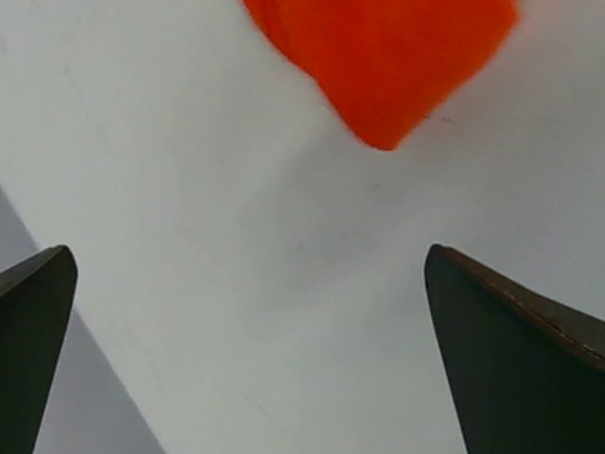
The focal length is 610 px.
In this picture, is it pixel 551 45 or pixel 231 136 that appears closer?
pixel 551 45

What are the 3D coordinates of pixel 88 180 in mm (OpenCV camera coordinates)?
(-131, -28, 360)

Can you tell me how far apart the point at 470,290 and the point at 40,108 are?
1.081 feet

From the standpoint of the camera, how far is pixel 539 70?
0.606 feet

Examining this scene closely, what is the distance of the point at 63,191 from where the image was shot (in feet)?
1.256

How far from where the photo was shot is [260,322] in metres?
0.301

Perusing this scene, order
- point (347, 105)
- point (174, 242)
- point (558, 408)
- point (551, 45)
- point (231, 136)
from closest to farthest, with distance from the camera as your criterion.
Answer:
point (558, 408)
point (551, 45)
point (347, 105)
point (231, 136)
point (174, 242)

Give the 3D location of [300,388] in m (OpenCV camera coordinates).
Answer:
(-0.001, 0.078, 0.298)

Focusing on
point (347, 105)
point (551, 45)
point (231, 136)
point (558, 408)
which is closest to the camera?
point (558, 408)

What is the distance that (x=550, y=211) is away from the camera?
19.7 centimetres

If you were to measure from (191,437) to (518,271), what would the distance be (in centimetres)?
24.5

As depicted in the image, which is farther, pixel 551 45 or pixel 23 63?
pixel 23 63

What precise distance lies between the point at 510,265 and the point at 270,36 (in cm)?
12.1

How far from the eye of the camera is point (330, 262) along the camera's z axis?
26.1 centimetres

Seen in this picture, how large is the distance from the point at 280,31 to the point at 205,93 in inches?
2.82

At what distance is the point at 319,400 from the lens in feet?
0.960

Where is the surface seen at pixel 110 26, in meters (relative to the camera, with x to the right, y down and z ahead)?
(-0.100, -0.104, 0.302)

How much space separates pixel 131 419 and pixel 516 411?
1.306 ft

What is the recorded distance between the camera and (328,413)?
0.291m

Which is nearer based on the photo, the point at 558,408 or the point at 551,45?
the point at 558,408

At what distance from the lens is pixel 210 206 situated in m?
0.298

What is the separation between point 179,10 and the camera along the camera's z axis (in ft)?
0.878

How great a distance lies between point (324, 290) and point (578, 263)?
106 mm
